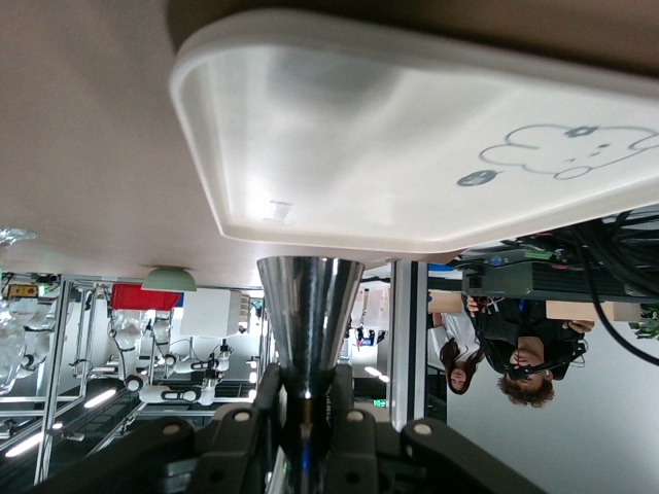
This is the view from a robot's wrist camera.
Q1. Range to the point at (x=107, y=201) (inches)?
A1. 12.4

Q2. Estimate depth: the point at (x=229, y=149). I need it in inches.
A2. 7.5

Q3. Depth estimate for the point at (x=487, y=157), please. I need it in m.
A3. 0.186

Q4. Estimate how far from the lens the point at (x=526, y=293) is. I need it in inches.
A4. 18.4

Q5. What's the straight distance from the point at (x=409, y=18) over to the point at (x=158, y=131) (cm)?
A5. 12.4

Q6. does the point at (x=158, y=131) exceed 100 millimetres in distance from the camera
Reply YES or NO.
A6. YES

